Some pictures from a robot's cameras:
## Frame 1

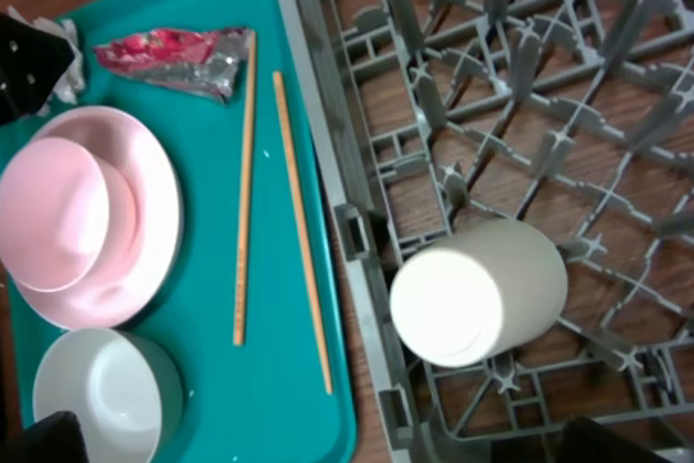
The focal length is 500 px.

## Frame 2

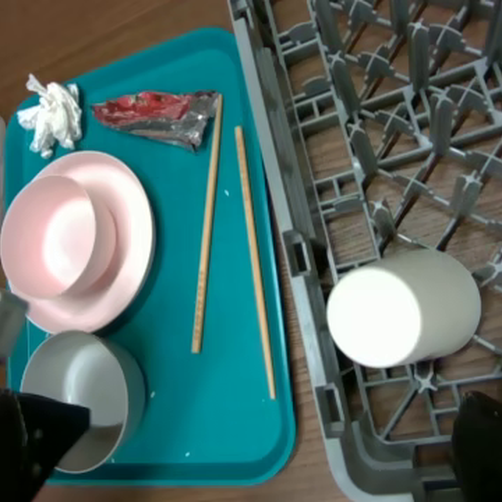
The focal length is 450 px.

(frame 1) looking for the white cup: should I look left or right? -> right
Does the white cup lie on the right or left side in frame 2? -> right
